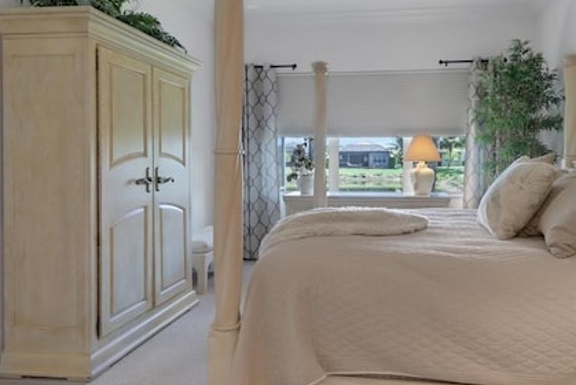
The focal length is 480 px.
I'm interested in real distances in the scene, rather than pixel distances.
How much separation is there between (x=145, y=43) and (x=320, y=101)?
4.47ft

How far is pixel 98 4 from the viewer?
2.63 metres

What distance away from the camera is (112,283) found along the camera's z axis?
270cm

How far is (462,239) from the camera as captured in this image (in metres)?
2.10

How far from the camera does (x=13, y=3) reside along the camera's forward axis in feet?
8.75

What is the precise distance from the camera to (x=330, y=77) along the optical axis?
523cm

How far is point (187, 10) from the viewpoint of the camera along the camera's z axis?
4.72 m

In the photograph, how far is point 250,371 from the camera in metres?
1.79

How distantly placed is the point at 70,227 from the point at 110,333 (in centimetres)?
63

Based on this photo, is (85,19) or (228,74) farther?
(85,19)

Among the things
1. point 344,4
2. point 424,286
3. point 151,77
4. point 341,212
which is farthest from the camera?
point 344,4

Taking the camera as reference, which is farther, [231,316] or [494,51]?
[494,51]

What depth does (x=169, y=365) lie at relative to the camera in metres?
2.66

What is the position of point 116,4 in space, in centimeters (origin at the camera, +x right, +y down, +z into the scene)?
(-98, -108, 283)

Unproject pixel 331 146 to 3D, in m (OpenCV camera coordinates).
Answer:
(0.50, -0.52, 5.39)

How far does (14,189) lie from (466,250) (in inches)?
87.7

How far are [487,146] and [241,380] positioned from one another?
3.72 m

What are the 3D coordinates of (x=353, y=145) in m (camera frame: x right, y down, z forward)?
(0.74, -0.53, 5.35)

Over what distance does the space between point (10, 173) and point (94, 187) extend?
17.3 inches

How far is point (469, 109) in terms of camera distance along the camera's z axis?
479 centimetres

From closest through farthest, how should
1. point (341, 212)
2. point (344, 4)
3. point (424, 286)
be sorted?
point (424, 286)
point (341, 212)
point (344, 4)

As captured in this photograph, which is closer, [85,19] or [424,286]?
[424,286]

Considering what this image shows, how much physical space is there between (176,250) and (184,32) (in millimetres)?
2269
